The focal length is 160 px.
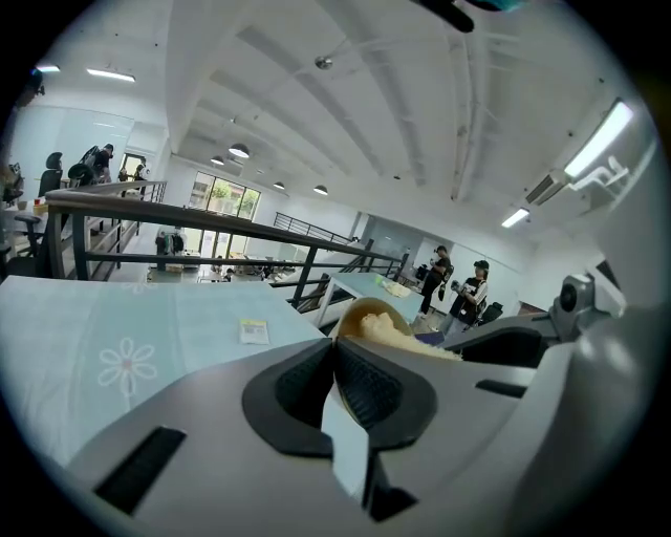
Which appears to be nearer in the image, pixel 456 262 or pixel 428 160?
pixel 428 160

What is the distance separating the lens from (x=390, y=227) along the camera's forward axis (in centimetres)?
541.9

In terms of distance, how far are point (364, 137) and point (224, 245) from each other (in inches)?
242.74

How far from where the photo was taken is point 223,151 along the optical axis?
421.3cm

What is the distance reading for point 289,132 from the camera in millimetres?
3641

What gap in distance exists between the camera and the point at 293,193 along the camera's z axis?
6720 millimetres

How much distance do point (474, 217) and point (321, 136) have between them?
5.107 metres

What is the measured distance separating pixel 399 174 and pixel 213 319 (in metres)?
5.774

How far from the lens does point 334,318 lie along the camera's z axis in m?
1.966

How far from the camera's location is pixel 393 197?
493.9 cm

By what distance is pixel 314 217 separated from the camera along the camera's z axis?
252.31 inches

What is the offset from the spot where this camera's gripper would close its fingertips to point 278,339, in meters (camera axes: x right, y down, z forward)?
(-0.183, 0.189, 0.350)

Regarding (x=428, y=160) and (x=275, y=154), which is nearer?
(x=428, y=160)

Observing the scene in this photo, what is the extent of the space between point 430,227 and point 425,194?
1077 mm

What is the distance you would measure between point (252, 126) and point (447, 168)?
533.5cm

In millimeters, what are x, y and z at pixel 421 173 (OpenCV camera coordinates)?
(2580, -2624, 3891)

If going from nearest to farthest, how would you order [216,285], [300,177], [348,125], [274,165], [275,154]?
[216,285], [348,125], [275,154], [274,165], [300,177]

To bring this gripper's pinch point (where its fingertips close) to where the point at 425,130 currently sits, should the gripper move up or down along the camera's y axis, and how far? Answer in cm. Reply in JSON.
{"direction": "up", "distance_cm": 263.2}

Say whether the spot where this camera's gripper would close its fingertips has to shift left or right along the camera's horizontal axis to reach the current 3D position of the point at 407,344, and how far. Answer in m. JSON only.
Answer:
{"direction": "right", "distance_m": 0.048}

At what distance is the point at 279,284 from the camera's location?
1192 mm

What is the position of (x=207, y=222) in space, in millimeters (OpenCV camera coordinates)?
(-576, -185, 596)

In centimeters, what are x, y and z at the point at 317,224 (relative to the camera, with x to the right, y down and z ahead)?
(-67.1, -158.4, 636.0)

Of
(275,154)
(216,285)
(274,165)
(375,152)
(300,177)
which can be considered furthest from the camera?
(300,177)

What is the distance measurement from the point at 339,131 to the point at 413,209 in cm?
322.1

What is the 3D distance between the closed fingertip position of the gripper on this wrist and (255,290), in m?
0.680

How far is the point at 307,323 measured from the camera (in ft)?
1.977

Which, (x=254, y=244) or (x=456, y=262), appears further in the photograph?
(x=254, y=244)
